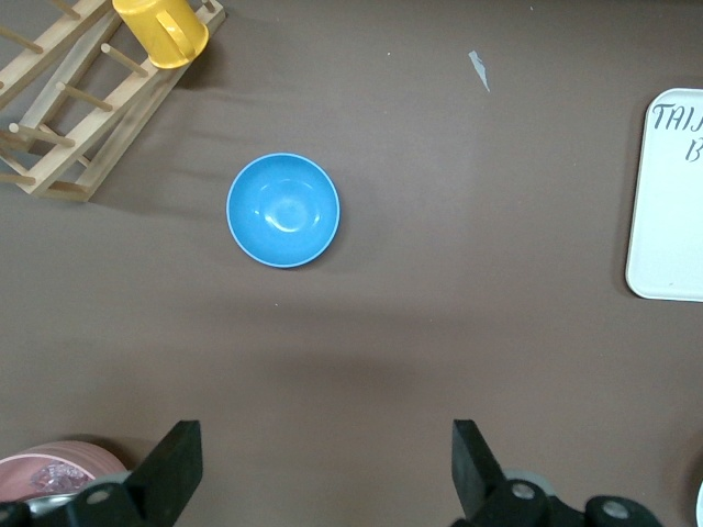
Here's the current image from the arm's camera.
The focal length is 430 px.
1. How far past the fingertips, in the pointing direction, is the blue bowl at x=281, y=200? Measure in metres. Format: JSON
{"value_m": 0.388}
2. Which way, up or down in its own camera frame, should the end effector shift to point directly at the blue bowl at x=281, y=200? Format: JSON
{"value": "up"}
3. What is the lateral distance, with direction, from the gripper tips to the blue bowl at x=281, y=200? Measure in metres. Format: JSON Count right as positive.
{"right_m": -0.083}
